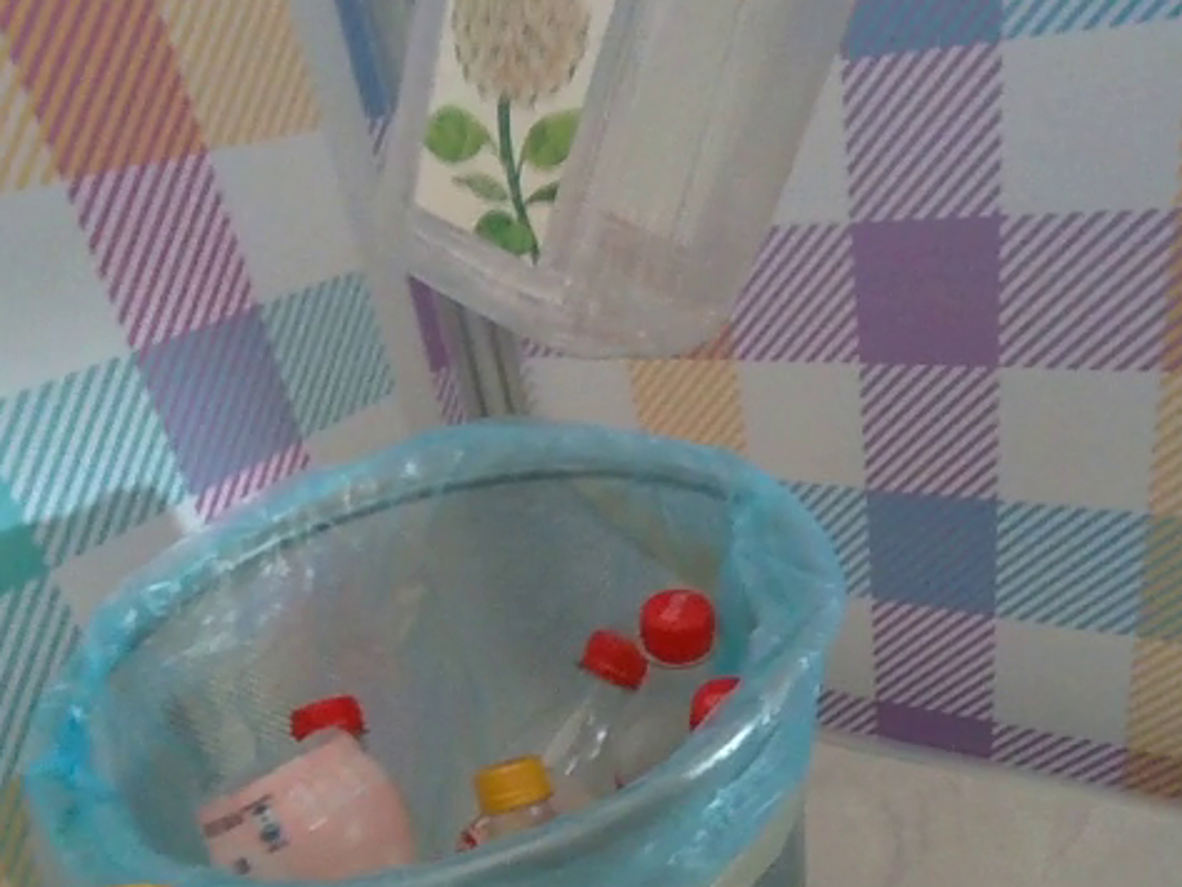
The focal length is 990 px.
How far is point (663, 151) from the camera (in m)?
0.145
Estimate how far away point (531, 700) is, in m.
0.482
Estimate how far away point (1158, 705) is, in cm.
63.7
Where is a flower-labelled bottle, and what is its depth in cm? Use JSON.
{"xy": [615, 138], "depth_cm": 14.3}
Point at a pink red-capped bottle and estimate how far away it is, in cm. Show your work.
Pixel: (303, 815)
Opposite edges: (204, 835), (386, 774)
Apparent span = sqrt((386 - 204)^2 + (835 - 774)^2) = 192 px
Physical span ≈ 6.2 cm
Depth = focal length * physical span / apparent span = 990 * 6.2 / 192 = 32.0 cm
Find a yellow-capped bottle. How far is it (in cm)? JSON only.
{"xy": [511, 800], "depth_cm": 40.4}
